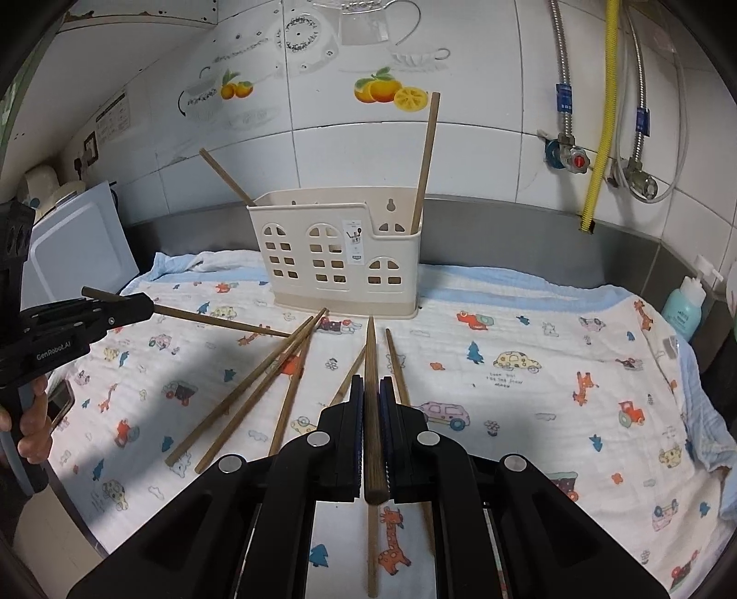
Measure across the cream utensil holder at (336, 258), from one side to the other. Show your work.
Actual size ≈ 15.5 cm
Opposite edges: (334, 187), (334, 314)
Size in the image = 314 - 187 = 127 px
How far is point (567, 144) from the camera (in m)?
0.249
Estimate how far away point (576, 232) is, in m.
0.331
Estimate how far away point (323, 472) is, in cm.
6.5
